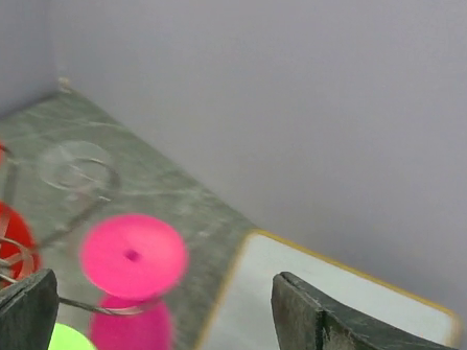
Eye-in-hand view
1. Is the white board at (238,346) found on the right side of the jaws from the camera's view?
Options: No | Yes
Yes
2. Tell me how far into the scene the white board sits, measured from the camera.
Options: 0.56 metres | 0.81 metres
0.56 metres
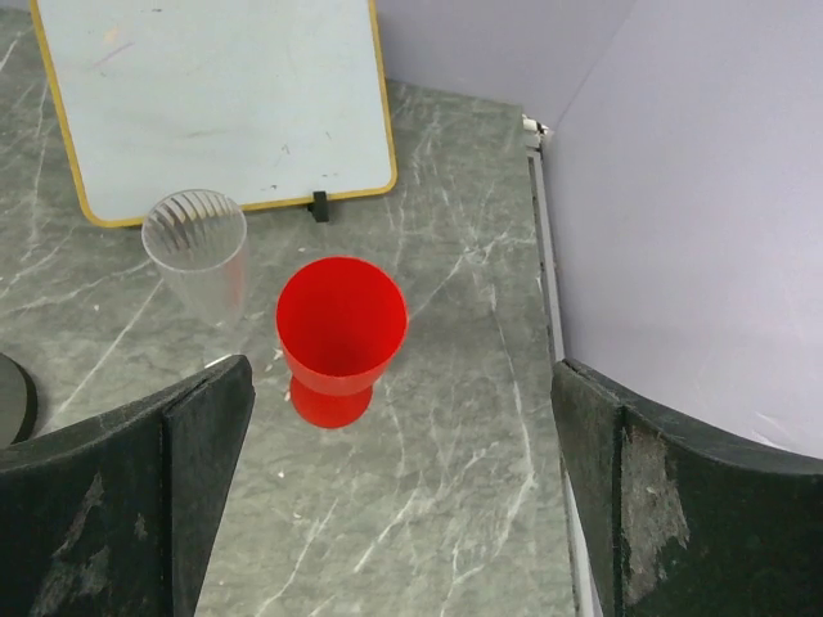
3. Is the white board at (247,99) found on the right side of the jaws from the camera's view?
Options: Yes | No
No
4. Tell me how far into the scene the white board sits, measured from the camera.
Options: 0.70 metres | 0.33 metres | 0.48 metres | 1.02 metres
0.48 metres
